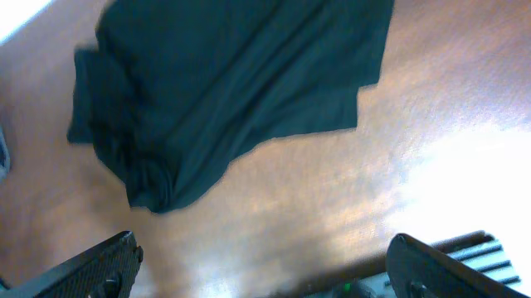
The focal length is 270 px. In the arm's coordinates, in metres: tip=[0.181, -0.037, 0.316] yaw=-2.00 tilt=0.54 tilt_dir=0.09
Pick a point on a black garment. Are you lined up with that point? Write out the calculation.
Black garment: at (212, 75)
Spot straight below the gripper: (325, 177)
Gap right in the picture ≈ -0.186 m
Gap up in the picture ≈ 0.169 m
Picture right, in the arm's axes = (cos(yaw), sin(yaw)) = (cos(-2.00), sin(-2.00)) = (-0.416, -0.909)
Picture up, in the arm's axes = (-sin(yaw), cos(yaw)) = (0.909, -0.416)
Move = gap right * picture right + gap up * picture up = -0.186 * (-0.416, -0.909) + 0.169 * (0.909, -0.416) = (0.231, 0.099) m
New position = tip + move = (0.181, -0.037) + (0.231, 0.099) = (0.412, 0.062) m
Length of the move = sqrt(0.231^2 + 0.099^2) = 0.251 m
Lined up (within 0.02 m)? 0.251 >= 0.02, so no
